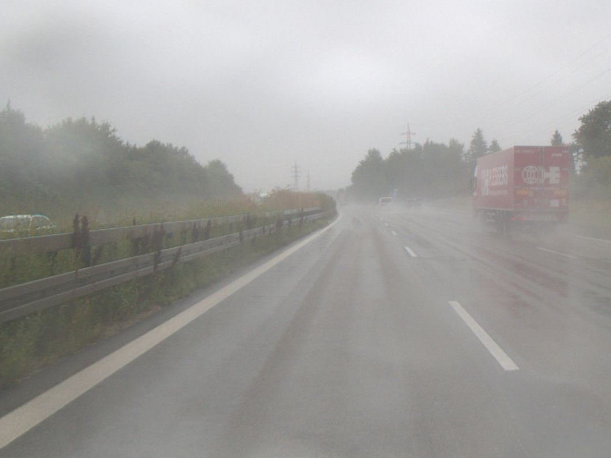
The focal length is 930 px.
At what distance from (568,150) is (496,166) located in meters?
3.39

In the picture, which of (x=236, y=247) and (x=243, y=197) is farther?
(x=243, y=197)

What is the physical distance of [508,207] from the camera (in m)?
42.1

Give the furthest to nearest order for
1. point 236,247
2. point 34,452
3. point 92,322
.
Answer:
1. point 236,247
2. point 92,322
3. point 34,452

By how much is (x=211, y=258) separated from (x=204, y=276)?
597 mm

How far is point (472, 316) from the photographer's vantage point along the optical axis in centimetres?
1254

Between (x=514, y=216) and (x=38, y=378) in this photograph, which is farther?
(x=514, y=216)

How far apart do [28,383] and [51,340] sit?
216cm

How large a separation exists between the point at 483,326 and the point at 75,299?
486cm

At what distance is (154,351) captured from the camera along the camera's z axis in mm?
10007

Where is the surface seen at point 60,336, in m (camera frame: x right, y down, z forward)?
(-2.61, 1.09, 10.25)

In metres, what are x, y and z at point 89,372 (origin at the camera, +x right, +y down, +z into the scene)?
(-1.96, 1.24, 8.77)

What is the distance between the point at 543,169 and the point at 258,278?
25762mm

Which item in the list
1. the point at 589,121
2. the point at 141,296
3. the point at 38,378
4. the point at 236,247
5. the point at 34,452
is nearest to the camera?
the point at 34,452

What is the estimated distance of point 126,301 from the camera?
12684 mm

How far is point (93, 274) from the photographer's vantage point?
11590 mm

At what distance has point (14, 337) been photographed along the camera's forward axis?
902 cm

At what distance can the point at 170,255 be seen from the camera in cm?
1589

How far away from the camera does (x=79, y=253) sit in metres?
12.5

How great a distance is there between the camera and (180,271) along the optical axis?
16.3 metres

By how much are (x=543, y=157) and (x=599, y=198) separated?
313 centimetres

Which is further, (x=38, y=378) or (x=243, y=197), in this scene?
(x=243, y=197)

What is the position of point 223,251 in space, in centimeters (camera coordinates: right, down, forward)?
(-187, 49, 2173)
